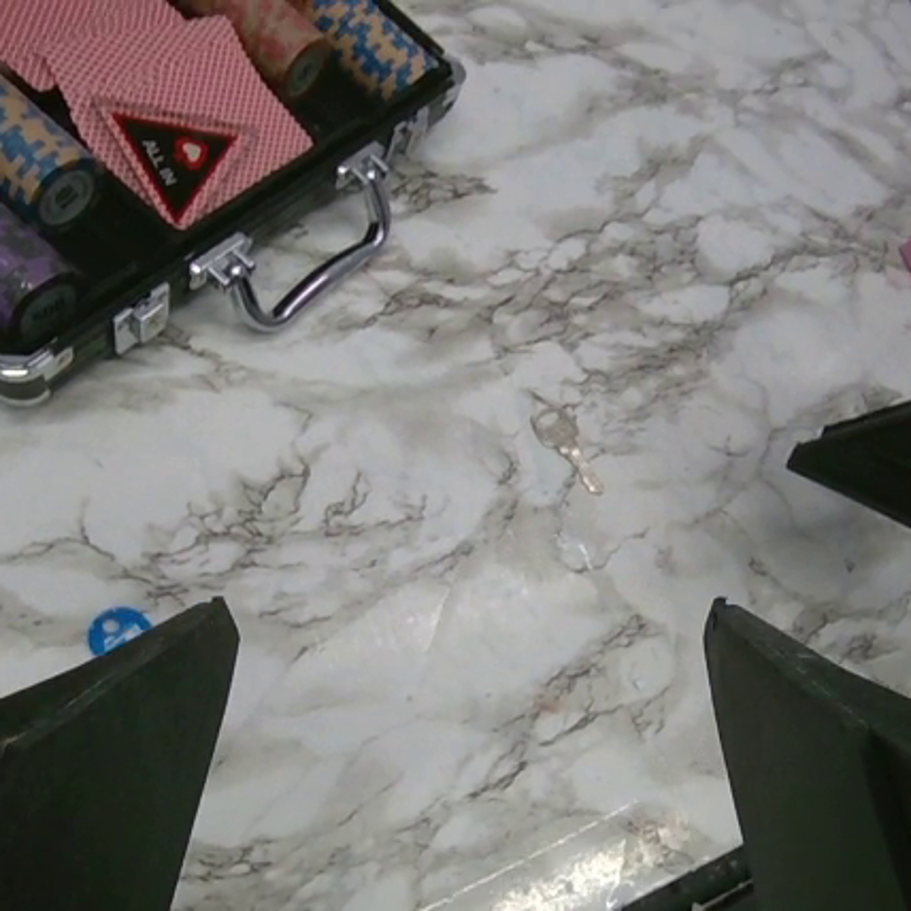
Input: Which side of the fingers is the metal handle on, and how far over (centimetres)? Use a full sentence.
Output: Compared with the fingertips, the metal handle sits off to the side by 11.3 cm to the left.
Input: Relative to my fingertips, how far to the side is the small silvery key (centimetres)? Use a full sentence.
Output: Lining my fingers up with the small silvery key takes a sideways move of 3.2 cm to the right.
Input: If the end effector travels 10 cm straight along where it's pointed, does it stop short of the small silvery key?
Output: Yes
